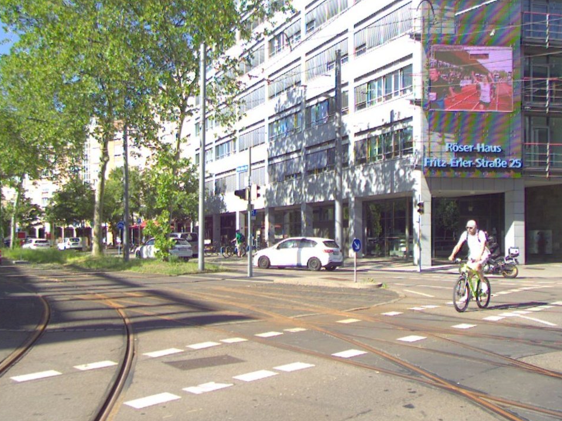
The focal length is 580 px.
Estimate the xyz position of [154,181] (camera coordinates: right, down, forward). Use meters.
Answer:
(-5.87, -1.28, 26.51)

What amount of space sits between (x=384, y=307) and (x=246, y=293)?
4095 mm

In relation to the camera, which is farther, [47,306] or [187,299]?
[187,299]

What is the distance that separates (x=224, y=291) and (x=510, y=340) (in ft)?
27.8

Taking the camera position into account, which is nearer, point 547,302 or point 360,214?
point 547,302

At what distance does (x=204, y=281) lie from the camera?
755 inches

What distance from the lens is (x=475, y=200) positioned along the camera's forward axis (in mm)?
41000

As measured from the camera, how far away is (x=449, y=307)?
12422 mm

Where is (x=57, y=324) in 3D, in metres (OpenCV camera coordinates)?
(-3.89, 1.91, 9.72)

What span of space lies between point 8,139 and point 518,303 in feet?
139

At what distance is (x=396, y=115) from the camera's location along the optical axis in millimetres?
33107

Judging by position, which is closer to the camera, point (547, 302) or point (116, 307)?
point (116, 307)

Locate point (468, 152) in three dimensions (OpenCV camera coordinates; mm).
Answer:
(9690, -2895, 31587)

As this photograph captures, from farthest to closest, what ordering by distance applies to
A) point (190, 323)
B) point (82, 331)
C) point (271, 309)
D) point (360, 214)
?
point (360, 214)
point (271, 309)
point (190, 323)
point (82, 331)

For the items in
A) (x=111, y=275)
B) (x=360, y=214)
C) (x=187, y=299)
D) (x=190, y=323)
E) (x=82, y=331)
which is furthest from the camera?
(x=360, y=214)

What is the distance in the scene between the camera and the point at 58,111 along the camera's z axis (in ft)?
108

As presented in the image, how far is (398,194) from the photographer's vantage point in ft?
120

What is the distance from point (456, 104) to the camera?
3100cm

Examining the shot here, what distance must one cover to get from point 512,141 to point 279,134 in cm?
2103

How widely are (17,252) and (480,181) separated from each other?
30.6 meters

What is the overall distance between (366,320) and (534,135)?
2596 centimetres

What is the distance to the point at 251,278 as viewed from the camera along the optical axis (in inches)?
781

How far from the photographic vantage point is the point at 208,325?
9700 millimetres
